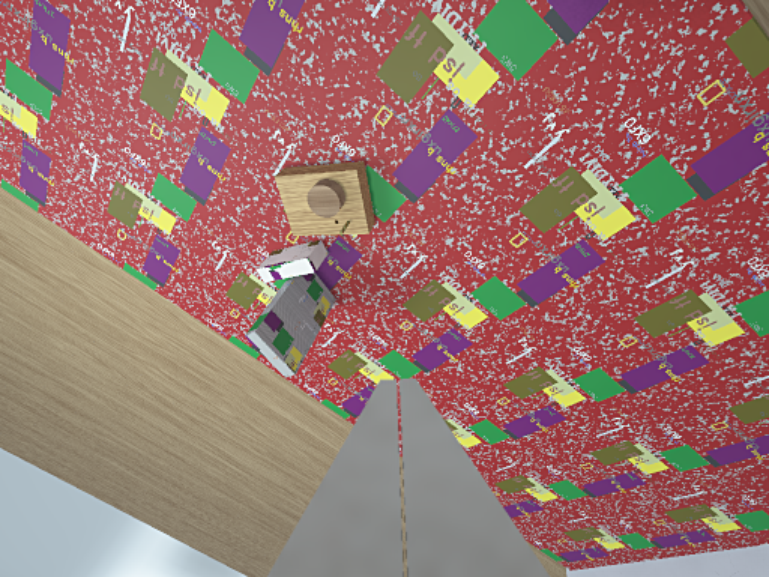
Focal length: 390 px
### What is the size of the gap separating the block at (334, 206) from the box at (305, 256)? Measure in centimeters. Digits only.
2

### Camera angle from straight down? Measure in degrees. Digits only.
39

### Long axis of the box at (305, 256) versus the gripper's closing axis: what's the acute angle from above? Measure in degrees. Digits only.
18

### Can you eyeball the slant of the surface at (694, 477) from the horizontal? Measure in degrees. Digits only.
0

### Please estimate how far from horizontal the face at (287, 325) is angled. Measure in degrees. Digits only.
90

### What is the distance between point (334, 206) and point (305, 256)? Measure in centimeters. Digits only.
10

